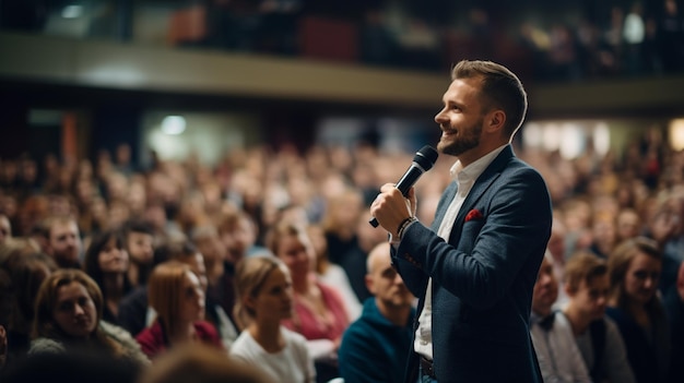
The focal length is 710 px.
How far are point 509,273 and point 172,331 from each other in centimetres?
171

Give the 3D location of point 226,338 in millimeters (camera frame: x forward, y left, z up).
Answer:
(3191, 517, -661)

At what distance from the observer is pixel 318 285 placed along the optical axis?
142 inches

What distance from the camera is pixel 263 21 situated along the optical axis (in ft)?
31.8

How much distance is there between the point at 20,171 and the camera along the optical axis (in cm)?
662

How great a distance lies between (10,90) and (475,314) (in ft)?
26.7

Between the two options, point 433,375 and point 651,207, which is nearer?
point 433,375

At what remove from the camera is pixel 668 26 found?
7152 mm

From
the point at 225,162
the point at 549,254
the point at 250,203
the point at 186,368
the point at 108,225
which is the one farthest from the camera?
the point at 225,162

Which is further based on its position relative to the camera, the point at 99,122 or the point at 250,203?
the point at 99,122

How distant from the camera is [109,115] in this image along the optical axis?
1012 centimetres

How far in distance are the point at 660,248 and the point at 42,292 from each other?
3.48 meters

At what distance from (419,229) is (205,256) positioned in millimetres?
2618

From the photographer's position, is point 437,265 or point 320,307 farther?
point 320,307

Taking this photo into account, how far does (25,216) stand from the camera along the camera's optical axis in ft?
15.9

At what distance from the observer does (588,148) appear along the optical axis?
9.92 metres

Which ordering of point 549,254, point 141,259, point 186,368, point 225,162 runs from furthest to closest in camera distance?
point 225,162 → point 141,259 → point 549,254 → point 186,368

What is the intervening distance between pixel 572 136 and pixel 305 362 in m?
12.2

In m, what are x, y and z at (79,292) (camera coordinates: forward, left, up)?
(2.58, 0.95, -0.37)

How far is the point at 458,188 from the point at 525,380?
491mm

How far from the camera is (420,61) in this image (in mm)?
11273

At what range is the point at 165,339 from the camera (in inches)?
111

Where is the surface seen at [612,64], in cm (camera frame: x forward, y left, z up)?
(1091, -415, 194)
